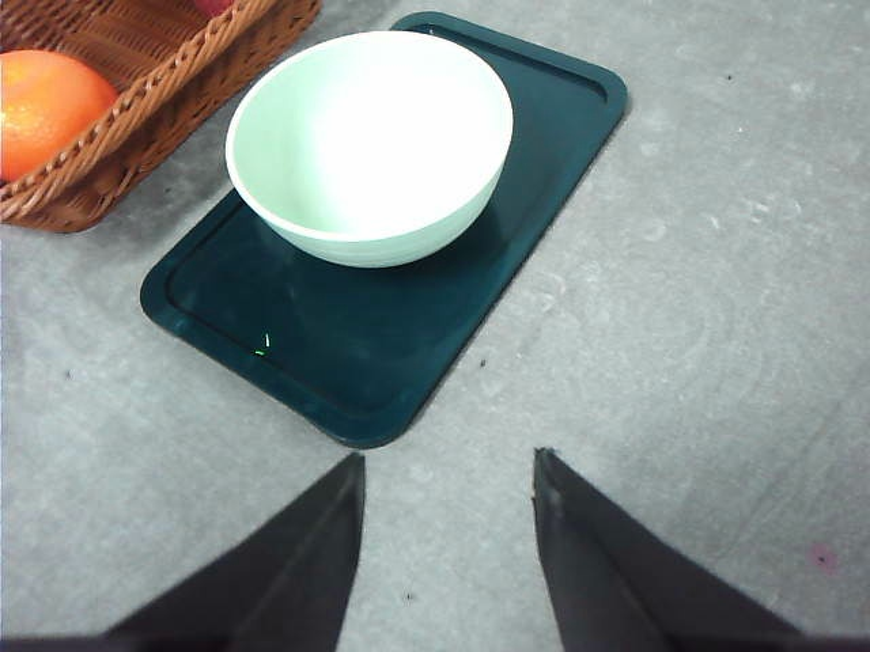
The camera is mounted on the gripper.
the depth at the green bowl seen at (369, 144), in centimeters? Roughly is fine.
Somewhere near 34 centimeters.
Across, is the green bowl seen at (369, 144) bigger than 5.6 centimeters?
yep
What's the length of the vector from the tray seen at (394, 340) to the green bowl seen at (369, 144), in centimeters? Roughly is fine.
Just about 12 centimeters.
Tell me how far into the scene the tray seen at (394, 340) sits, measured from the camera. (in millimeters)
299 millimeters.
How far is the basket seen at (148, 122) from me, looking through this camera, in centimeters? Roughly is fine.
It's roughly 34 centimeters from the lens.
